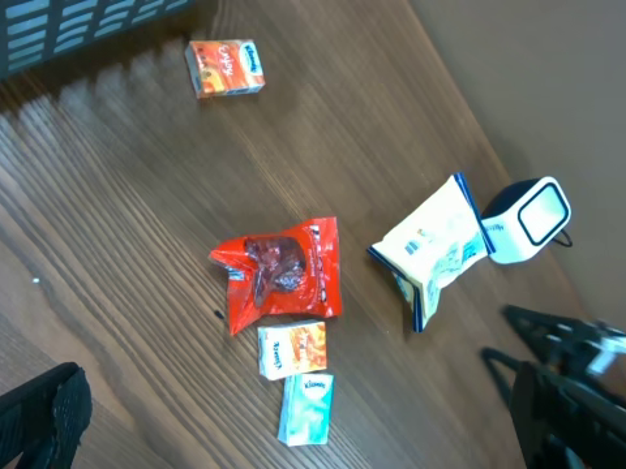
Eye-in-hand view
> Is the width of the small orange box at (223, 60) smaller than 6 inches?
Yes
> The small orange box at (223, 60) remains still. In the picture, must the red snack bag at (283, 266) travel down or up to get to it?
Up
